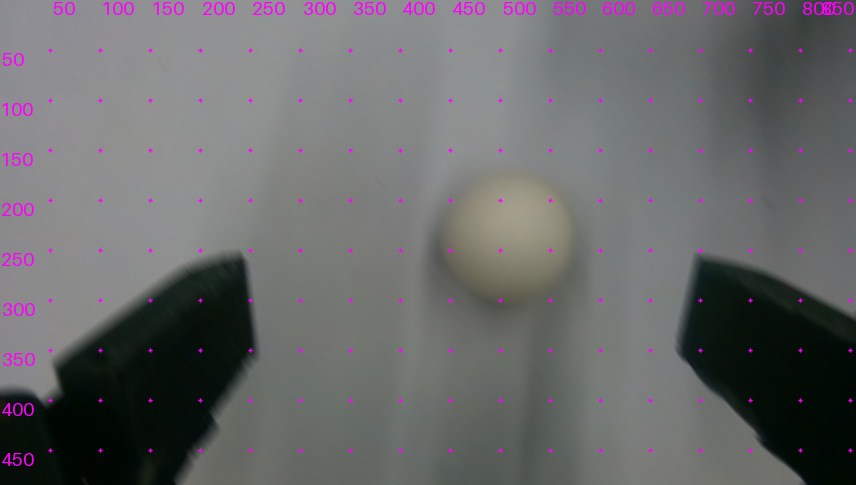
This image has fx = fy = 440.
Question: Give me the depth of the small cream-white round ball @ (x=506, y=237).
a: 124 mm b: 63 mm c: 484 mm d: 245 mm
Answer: a

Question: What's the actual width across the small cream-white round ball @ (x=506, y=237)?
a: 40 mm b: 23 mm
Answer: a

